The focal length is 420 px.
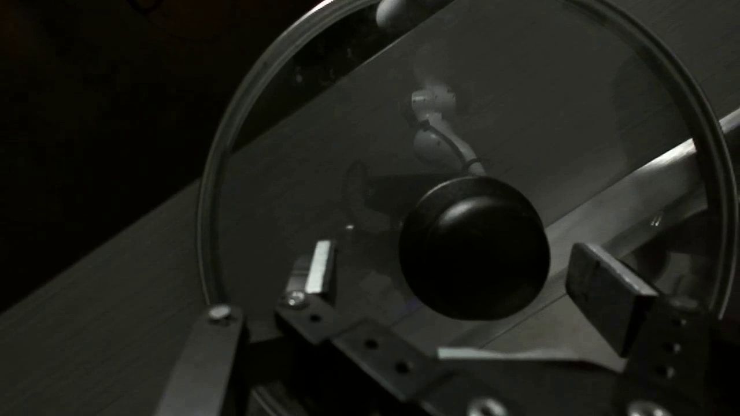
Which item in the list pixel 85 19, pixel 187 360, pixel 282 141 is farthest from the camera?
pixel 85 19

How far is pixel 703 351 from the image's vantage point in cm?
9.1

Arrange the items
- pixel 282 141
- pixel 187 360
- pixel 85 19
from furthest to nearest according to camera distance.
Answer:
pixel 85 19, pixel 282 141, pixel 187 360

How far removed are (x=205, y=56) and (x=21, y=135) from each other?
492 millimetres

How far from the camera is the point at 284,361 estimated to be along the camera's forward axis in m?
0.114

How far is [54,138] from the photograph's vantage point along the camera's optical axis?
3.373 ft

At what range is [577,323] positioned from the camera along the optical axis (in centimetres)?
22.1

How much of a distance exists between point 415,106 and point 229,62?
3.050 ft

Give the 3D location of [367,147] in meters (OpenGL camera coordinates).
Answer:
(-0.002, 0.030, -0.204)

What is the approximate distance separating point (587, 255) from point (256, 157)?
0.147 meters

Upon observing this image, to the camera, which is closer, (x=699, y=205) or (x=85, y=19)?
(x=699, y=205)

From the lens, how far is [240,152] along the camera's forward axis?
203 millimetres

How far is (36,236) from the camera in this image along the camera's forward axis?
105.7 cm

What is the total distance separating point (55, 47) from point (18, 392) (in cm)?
108.0

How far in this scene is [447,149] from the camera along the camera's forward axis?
205 millimetres

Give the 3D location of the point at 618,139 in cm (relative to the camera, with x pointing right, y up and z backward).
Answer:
(12.0, 3.4, -20.6)

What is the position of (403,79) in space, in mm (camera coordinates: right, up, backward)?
(15, 62, -200)

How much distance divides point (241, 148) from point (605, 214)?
182 mm

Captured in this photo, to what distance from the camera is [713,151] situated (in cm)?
20.3

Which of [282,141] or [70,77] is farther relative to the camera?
[70,77]

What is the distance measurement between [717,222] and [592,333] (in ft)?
0.266

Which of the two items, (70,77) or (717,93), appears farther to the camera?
(70,77)

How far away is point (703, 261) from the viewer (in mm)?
213
